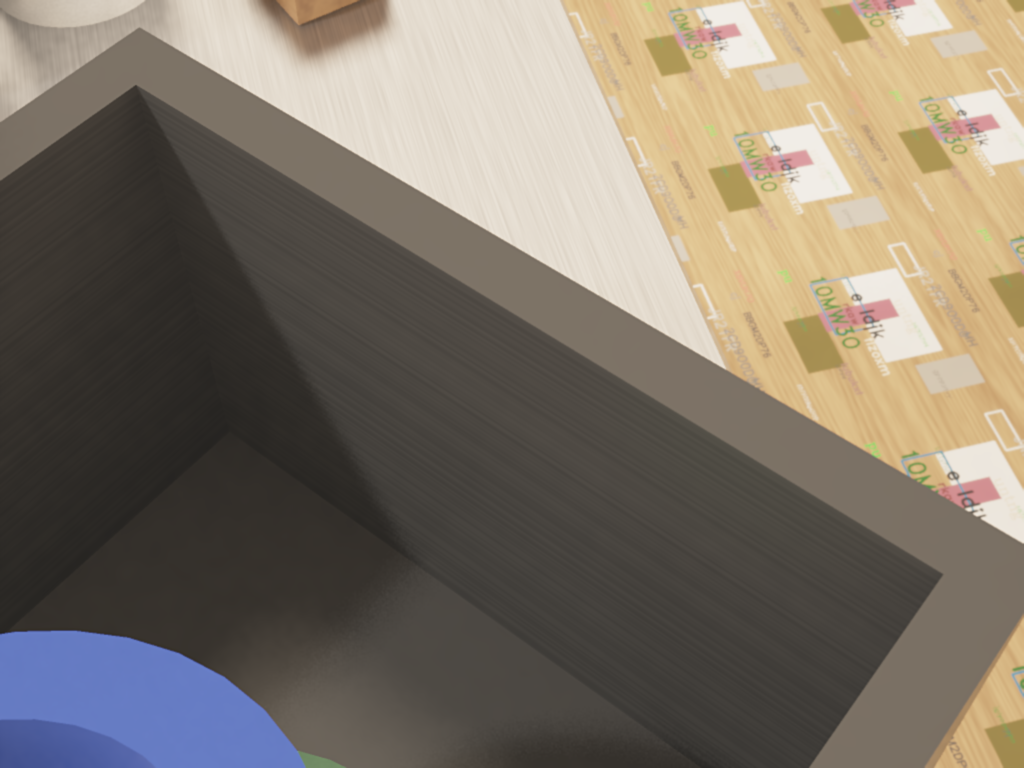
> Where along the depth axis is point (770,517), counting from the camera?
23.5 cm
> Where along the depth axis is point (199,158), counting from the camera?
28.3 cm
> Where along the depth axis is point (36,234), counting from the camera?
27.9 cm
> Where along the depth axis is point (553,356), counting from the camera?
24.6 cm
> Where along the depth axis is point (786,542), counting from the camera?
23.7 cm
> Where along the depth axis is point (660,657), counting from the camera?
29.6 cm
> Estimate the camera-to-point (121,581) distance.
34.7 cm
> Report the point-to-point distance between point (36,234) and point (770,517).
15.0 cm
